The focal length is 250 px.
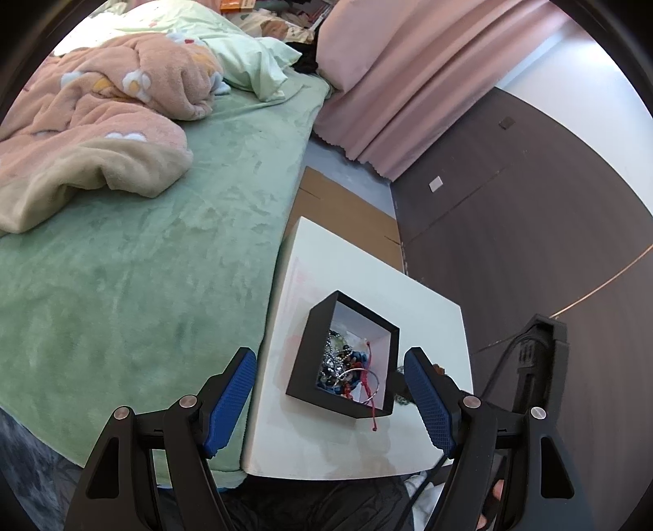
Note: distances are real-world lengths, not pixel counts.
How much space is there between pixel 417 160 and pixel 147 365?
1885 mm

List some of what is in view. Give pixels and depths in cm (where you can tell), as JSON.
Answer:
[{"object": "green sheet", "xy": [155, 262], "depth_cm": 22.5}, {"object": "white table", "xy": [429, 319], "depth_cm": 46.1}, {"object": "rumpled pink blanket", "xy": [94, 135]}, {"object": "black box", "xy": [304, 355], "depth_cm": 25.8}, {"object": "dark wall", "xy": [531, 229], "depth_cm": 72.0}]

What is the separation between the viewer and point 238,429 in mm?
202

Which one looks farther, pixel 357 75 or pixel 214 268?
pixel 357 75

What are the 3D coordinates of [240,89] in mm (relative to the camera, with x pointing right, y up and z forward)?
(-241, 530, 502)

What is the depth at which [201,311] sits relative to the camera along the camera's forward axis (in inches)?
9.33

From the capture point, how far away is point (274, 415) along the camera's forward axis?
226 millimetres

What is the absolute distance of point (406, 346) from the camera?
1.276 feet

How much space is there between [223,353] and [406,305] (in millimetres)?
326

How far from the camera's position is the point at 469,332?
0.84 m

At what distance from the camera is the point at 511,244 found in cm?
79.2

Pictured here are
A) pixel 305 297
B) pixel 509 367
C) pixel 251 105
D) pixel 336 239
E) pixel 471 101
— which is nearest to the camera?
pixel 305 297

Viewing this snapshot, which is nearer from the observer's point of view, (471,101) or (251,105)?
(251,105)

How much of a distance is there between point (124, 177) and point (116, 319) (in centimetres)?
15.0

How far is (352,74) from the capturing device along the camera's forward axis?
3.378ft

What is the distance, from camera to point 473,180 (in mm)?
1069

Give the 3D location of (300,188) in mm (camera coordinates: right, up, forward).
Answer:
(-142, 474, 1180)

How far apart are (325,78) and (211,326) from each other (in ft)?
4.53
